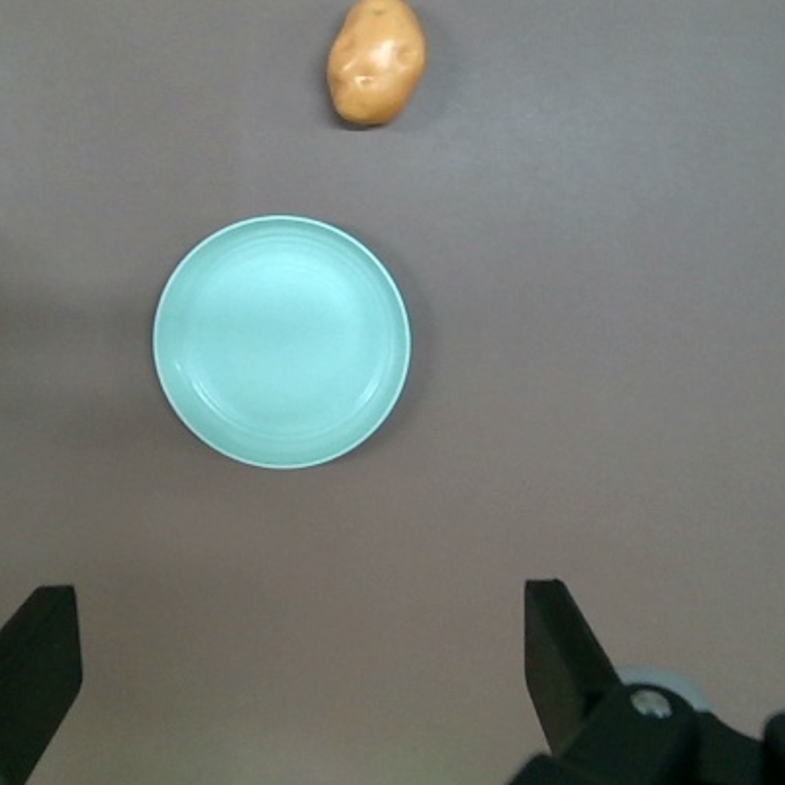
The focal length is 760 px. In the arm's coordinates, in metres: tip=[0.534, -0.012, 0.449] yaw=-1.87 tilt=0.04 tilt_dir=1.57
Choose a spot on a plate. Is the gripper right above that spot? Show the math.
Plate: at (280, 329)
Spot straight below the gripper: (366, 306)
Gap right in the picture ~ -0.068 m
Gap up in the picture ~ -0.018 m
Picture right, in the arm's axes = (cos(yaw), sin(yaw)) = (cos(-1.87), sin(-1.87)) = (-0.295, -0.956)
Picture up, in the arm's axes = (-sin(yaw), cos(yaw)) = (0.956, -0.295)
Move = gap right * picture right + gap up * picture up = -0.068 * (-0.295, -0.956) + (-0.018) * (0.956, -0.295) = (0.003, 0.070) m
Goal = tip + move = (0.534, -0.012) + (0.003, 0.070) = (0.537, 0.058) m
Length of the move = sqrt(0.003**2 + 0.070**2) = 0.070 m
Lined up (within 0.02 m)? 0.070 >= 0.02, so no
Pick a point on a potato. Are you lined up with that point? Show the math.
Potato: at (376, 59)
Spot straight below the gripper: (366, 306)
Gap right in the picture ~ 0.012 m
Gap up in the picture ~ 0.178 m
Picture right, in the arm's axes = (cos(yaw), sin(yaw)) = (cos(-1.87), sin(-1.87)) = (-0.295, -0.956)
Picture up, in the arm's axes = (-sin(yaw), cos(yaw)) = (0.956, -0.295)
Move = gap right * picture right + gap up * picture up = 0.012 * (-0.295, -0.956) + 0.178 * (0.956, -0.295) = (0.167, -0.064) m
Goal = tip + move = (0.534, -0.012) + (0.167, -0.064) = (0.701, -0.076) m
Length of the move = sqrt(0.167**2 + (-0.064)**2) = 0.179 m
Lined up (within 0.02 m)? 0.179 >= 0.02, so no
